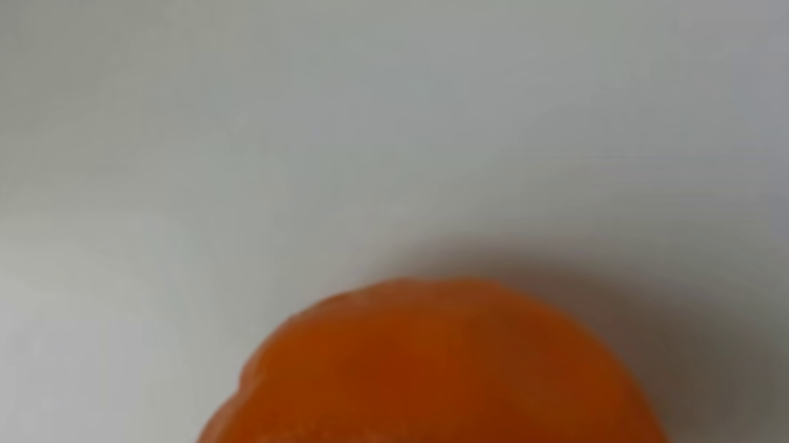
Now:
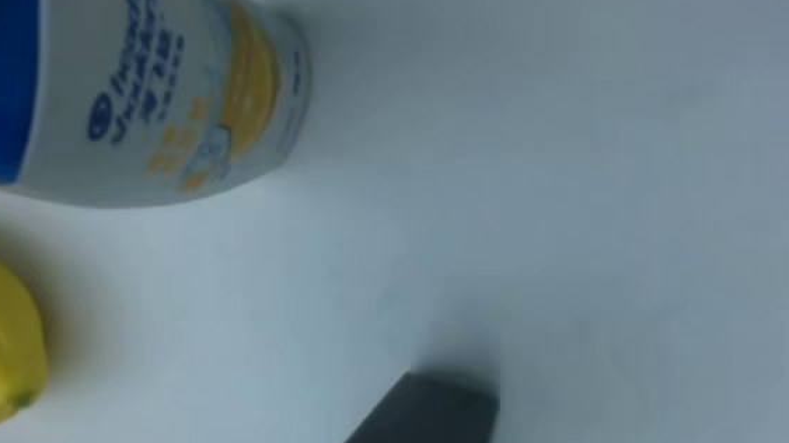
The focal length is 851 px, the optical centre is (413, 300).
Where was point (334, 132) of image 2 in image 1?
out of view
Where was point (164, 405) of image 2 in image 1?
out of view
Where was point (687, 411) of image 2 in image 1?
out of view
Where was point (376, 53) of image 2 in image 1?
out of view
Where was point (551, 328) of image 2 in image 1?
out of view
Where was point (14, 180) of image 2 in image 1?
out of view
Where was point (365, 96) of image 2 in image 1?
out of view
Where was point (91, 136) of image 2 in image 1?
out of view
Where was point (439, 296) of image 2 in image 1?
out of view
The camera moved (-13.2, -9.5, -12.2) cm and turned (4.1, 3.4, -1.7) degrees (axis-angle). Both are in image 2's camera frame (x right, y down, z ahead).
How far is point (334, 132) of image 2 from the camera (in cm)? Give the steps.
In image 1: out of view, so can't triangulate
Depth by eye ≈ 27.4 cm
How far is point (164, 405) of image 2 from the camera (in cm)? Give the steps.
In image 1: out of view, so can't triangulate
Depth by eye ≈ 29.6 cm
